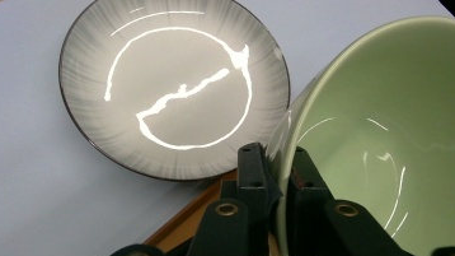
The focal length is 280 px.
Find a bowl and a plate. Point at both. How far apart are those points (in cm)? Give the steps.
Bowl: at (398, 119), depth ~ 16.7 cm
Plate: at (174, 79), depth ~ 24.7 cm
Difference in the image plane ~ 16.2 cm
Depth difference = 24.7 - 16.7 = 8.0 cm
Straight-line distance = sqrt(difference in the image plane**2 + depth difference**2) = sqrt(16.2**2 + 8.0**2) = 18.1 cm
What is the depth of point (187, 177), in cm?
20.1
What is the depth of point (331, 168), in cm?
16.6
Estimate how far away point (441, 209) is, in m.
0.167
